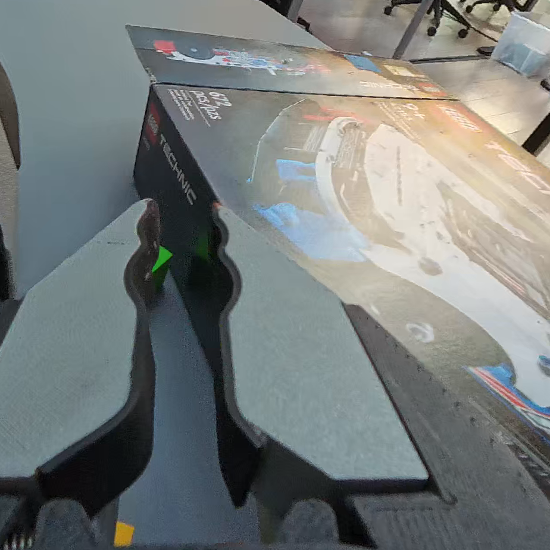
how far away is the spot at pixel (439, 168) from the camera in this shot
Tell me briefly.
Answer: About 31.6 cm from the camera.
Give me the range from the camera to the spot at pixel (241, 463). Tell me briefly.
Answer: Close to 7.4 cm.
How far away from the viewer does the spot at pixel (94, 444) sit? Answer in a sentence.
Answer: I'd say 6.5 cm.
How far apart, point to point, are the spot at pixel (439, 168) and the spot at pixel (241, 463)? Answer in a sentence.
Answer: It comes to 27.9 cm.
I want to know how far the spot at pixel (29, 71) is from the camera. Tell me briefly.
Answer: 35.7 cm or so.
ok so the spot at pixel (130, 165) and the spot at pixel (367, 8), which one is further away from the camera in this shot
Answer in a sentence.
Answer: The spot at pixel (367, 8) is the more distant one.
